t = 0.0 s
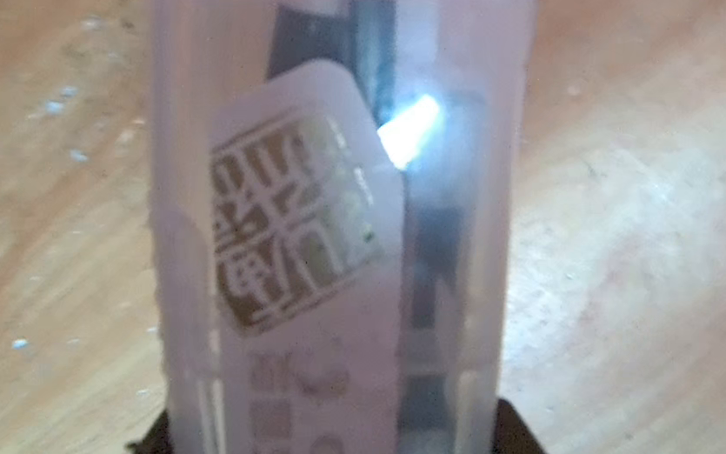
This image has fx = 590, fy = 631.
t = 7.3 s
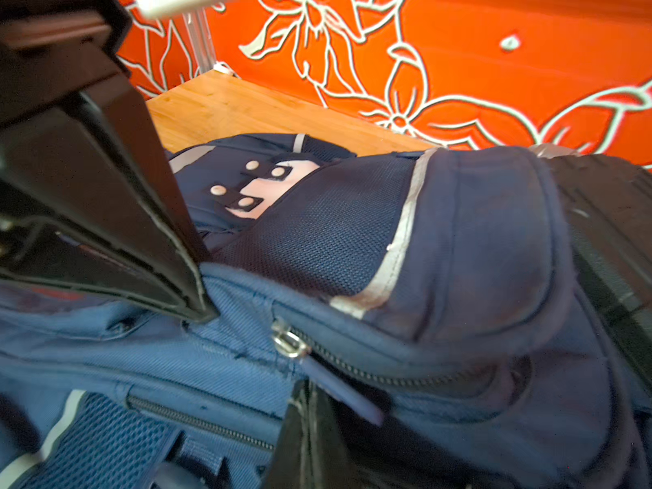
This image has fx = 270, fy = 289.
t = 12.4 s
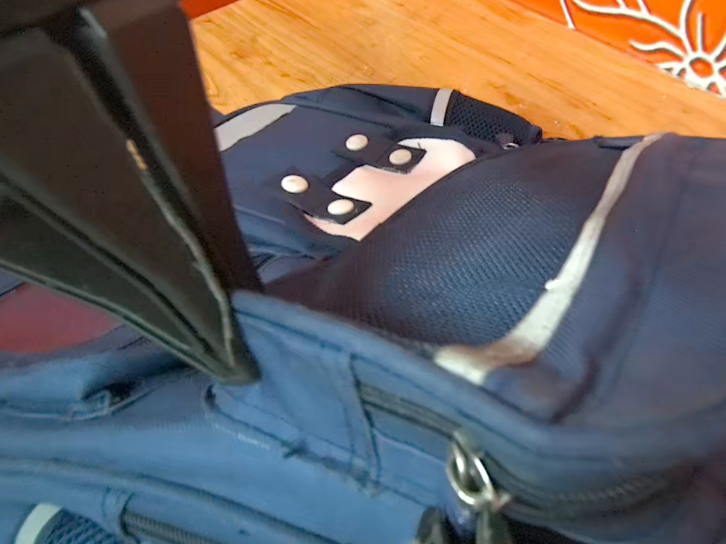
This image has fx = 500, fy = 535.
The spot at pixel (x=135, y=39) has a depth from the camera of 106 millimeters.
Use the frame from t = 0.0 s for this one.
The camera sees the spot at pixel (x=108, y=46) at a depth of 147 millimeters.
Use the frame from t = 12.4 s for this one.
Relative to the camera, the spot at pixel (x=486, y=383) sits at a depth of 89 millimeters.
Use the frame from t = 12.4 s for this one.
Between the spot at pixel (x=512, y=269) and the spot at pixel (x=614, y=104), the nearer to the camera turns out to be the spot at pixel (x=512, y=269).
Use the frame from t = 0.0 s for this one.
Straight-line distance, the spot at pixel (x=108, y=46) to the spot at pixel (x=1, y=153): 46 millimeters.
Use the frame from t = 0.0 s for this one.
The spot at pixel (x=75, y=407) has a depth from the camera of 189 millimeters.
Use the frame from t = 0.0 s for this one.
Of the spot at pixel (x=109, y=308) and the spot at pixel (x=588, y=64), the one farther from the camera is the spot at pixel (x=109, y=308).
